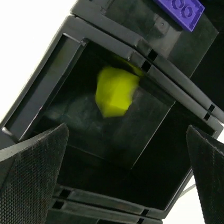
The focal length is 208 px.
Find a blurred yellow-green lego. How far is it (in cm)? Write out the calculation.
Pixel: (115, 90)
Edge pixels: (113, 117), (119, 69)
Apparent size = √((119 - 113)² + (117 - 69)²) = 48 px
Physical size ≈ 4.3 cm
Distance = focal length × physical size / apparent size = 208 × 4.3 / 48 = 18.6 cm
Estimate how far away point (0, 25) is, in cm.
16.6
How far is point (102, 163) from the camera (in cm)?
23.8
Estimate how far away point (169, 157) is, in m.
0.241
